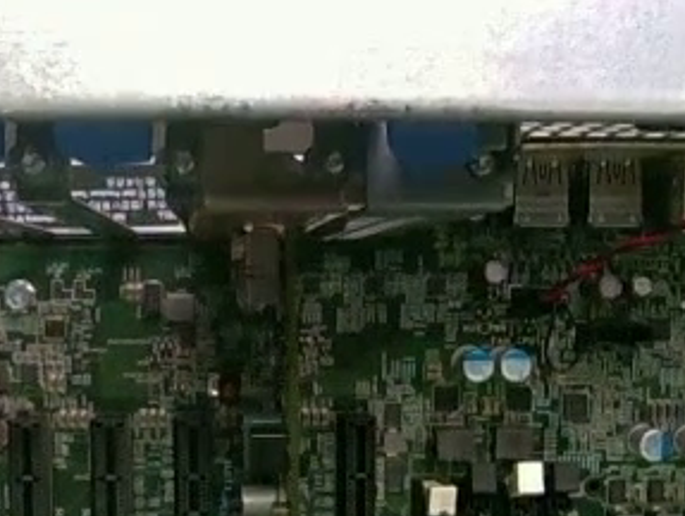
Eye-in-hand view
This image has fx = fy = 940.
The estimated depth of pixel 557,91 from the camera is 9.2 centimeters.
The estimated depth of pixel 263,89 from the camera is 8.8 centimeters.
The estimated depth of pixel 25,56 from the camera is 8.5 centimeters.
The estimated depth of pixel 206,333 from the camera is 23.5 centimeters.
The estimated depth of pixel 674,445 from the camera is 24.8 centimeters.
The estimated depth of pixel 588,495 from the camera is 24.6 centimeters.
The distance from the camera to pixel 605,60 is 9.3 centimeters.
